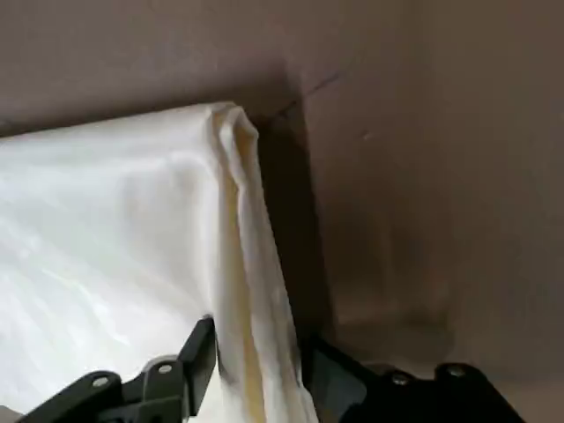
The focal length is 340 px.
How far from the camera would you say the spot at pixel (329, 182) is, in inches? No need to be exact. 4 inches
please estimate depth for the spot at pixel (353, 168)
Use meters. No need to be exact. 0.10 meters
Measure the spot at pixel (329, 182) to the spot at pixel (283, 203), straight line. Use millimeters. 18 millimeters
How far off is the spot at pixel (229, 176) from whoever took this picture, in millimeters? 103 millimeters
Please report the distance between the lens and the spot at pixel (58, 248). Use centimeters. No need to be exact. 16 centimeters
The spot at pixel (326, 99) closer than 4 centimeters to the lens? no
